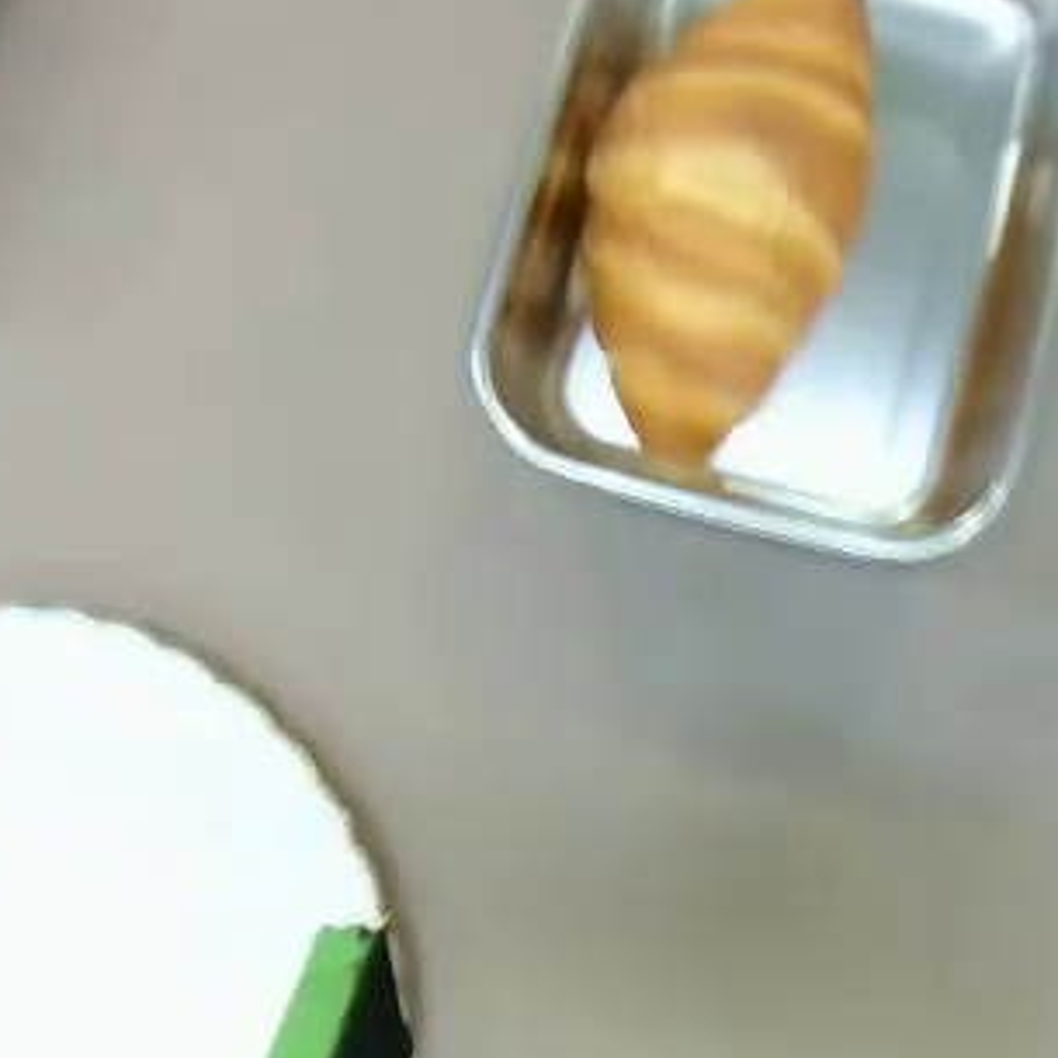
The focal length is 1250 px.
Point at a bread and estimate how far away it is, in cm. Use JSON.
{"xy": [726, 175], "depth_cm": 27.8}
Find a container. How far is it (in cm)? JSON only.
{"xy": [879, 452], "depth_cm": 32.7}
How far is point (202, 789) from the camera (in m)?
0.321
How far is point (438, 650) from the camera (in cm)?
33.0
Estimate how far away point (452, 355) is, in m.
0.332
